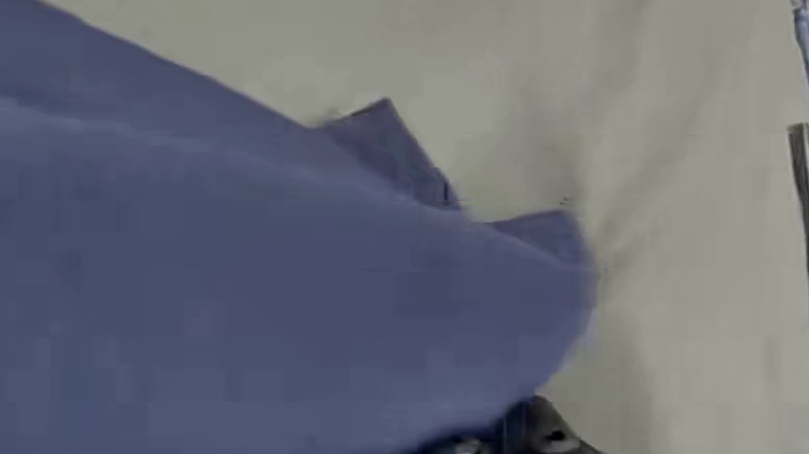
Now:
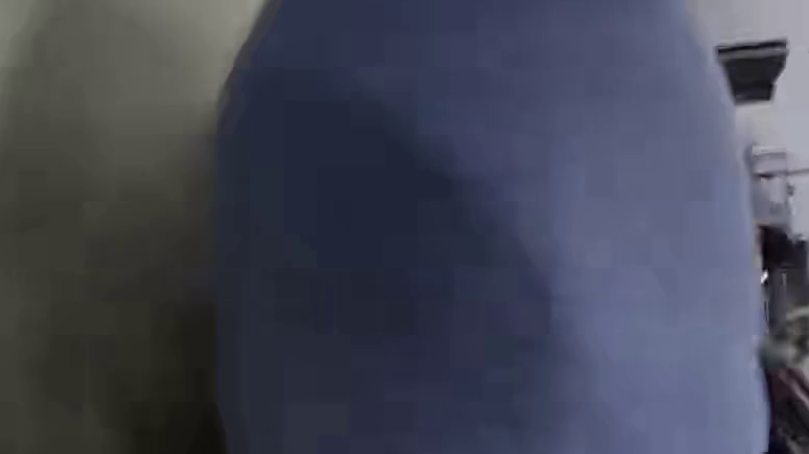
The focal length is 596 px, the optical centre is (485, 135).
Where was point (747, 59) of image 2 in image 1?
out of view
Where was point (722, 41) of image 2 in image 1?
out of view
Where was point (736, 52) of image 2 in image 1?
out of view
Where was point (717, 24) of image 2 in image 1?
out of view
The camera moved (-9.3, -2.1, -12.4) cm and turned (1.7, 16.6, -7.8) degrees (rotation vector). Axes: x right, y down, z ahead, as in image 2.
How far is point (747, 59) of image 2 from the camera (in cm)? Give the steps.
Match in image 1: out of view, so can't triangulate
Estimated depth ≈ 468.6 cm
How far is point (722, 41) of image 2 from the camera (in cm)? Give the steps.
Match in image 1: out of view, so can't triangulate
Estimated depth ≈ 489.7 cm
